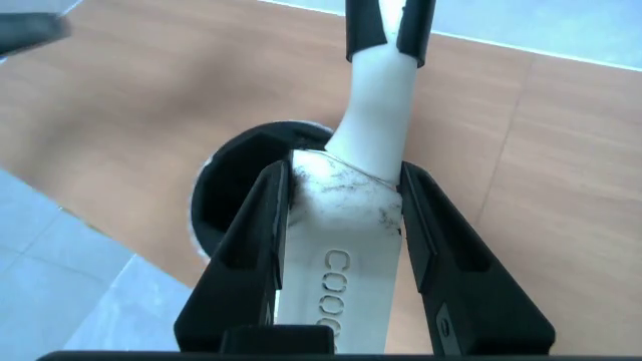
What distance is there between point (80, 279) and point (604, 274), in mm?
1519 mm.

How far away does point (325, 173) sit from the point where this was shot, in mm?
122 mm.

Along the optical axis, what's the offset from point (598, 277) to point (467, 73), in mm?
192 mm.

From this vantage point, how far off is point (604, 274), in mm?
398 mm.

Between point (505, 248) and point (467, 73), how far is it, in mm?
324 mm.

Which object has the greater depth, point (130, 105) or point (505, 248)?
Point (130, 105).

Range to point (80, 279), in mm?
1227 mm.

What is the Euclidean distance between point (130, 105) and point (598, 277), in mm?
846 mm.

